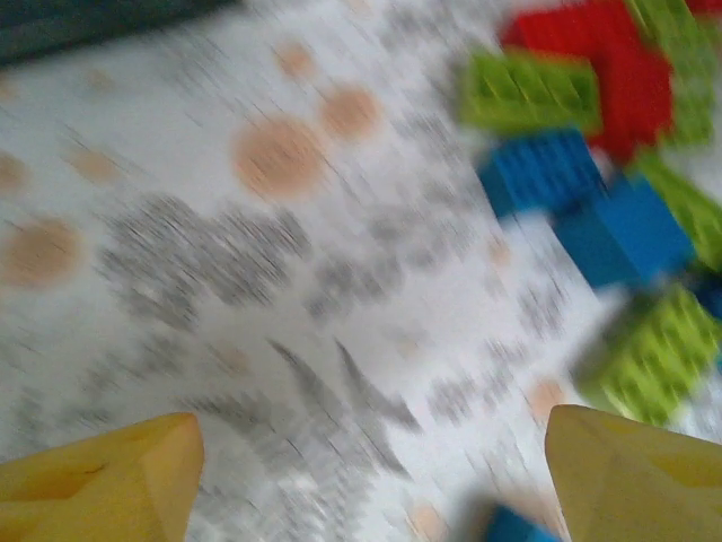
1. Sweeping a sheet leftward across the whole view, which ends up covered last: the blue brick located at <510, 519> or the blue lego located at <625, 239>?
the blue brick
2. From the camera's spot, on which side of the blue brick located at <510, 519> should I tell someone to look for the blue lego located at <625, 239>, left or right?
right
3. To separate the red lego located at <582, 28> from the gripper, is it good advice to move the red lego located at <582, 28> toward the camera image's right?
yes
